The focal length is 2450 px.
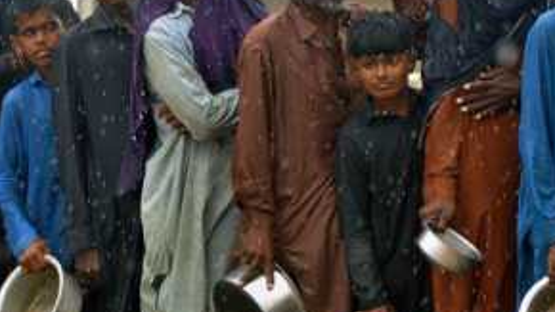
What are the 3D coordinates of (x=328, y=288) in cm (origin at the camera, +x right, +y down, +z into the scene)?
(18, 46, 845)

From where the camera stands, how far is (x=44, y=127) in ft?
30.6

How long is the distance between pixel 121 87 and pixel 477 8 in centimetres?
150

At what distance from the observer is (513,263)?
828cm

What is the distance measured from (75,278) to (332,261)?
116 cm

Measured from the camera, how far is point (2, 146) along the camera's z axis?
937 centimetres

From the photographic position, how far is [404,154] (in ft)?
27.5

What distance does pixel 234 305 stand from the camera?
27.4ft

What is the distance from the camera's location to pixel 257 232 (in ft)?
27.7

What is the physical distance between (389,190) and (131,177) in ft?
3.78

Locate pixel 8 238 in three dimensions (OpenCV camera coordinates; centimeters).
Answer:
(-102, 31, 930)

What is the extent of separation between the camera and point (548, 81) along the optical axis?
315 inches

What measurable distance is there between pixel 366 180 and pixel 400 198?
0.13 metres

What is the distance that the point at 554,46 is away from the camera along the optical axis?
799 cm

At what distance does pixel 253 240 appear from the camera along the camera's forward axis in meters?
8.43

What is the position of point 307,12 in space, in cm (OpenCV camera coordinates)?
(10, -50, 861)

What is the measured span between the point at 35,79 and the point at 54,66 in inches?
6.4

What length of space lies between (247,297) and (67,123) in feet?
4.13
